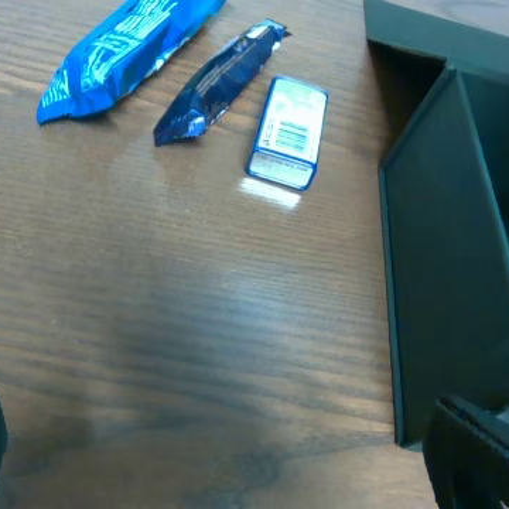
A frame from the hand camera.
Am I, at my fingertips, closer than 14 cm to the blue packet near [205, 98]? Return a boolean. false
